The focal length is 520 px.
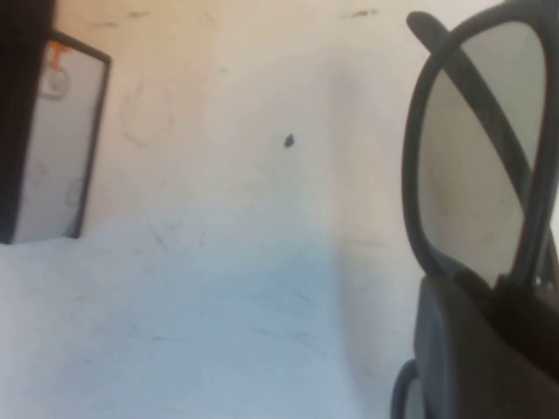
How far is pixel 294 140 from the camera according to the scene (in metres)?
0.175

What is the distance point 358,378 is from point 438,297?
0.080 m

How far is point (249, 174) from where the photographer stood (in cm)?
17.8

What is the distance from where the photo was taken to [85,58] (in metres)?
0.174

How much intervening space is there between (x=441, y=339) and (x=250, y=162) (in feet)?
0.340

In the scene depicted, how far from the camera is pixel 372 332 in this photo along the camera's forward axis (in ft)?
0.564

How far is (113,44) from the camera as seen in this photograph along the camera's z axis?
18.7 centimetres

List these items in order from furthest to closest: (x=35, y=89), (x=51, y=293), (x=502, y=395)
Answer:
(x=51, y=293) > (x=35, y=89) > (x=502, y=395)

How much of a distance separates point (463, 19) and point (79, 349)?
17.3 centimetres

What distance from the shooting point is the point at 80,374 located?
195 mm

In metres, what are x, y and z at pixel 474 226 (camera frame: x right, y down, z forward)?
(0.057, 0.003, 0.149)

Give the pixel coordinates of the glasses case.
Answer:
[39, 131]

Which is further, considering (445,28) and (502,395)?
(445,28)

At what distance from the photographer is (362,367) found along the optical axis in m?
0.173

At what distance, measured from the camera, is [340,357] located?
174 millimetres

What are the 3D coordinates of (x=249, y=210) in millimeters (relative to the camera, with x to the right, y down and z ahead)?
(-8, -2, 179)

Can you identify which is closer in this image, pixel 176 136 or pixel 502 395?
pixel 502 395

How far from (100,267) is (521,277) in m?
0.140
